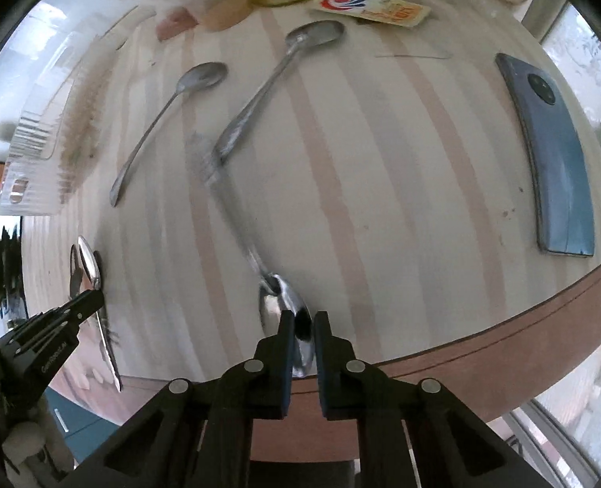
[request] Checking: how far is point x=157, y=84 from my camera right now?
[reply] 20.1 cm.
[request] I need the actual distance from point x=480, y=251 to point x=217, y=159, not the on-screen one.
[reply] 19.8 cm.
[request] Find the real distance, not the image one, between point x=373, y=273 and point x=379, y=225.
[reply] 3.0 cm.
